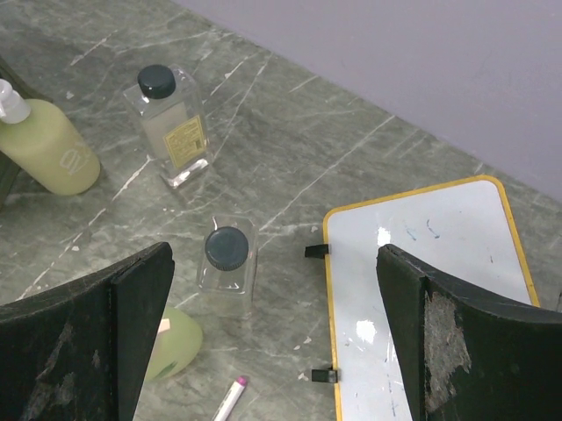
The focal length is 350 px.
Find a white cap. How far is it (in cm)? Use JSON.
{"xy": [14, 109], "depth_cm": 34.8}
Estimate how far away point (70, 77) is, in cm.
55.7
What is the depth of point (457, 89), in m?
0.49
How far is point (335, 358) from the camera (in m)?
0.40
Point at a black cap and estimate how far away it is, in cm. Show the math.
Location: (156, 82)
Edge pixels: (151, 65), (162, 98)
Size in pixels = √((162 − 151)² + (98 − 65)²) = 35 px
Physical size ≈ 3.6 cm
Distance = focal length × physical size / size in pixels = 350 × 3.6 / 35 = 36.0 cm
